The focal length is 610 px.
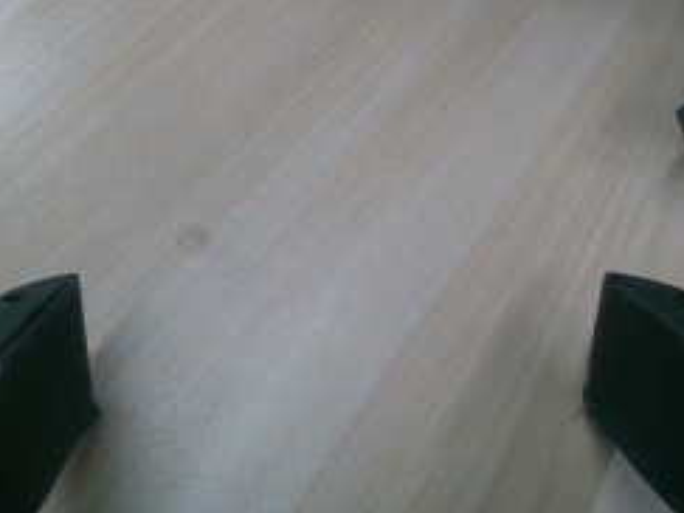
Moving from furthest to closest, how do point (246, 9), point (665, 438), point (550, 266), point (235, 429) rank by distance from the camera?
point (246, 9) > point (550, 266) > point (235, 429) > point (665, 438)

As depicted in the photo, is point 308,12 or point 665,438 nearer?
point 665,438

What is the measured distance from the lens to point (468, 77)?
14.4 cm

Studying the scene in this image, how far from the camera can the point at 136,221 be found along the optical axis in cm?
11.7

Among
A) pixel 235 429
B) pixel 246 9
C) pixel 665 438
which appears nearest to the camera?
pixel 665 438

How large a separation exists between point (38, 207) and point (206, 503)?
66mm

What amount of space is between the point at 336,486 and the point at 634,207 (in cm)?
8.2

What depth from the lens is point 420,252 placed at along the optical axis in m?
0.120

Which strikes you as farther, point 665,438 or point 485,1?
point 485,1

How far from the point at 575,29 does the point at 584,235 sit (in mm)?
59

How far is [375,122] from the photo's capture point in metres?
0.135

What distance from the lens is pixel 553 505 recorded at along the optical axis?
3.92 inches

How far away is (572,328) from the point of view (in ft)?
0.378

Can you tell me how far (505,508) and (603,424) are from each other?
0.020 meters

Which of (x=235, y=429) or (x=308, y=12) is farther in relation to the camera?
(x=308, y=12)

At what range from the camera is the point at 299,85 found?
13.8 cm

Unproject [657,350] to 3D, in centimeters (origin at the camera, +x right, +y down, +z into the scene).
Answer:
(3.9, 1.2, 8.0)

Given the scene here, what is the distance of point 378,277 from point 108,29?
89 mm

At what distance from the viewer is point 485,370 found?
0.110 m

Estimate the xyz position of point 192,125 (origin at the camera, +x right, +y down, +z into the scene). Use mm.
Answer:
(-32, -28, 130)

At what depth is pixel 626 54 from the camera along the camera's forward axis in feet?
0.498

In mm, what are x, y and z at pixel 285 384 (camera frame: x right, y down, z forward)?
(-10, 22, 104)

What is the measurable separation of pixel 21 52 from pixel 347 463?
117 millimetres
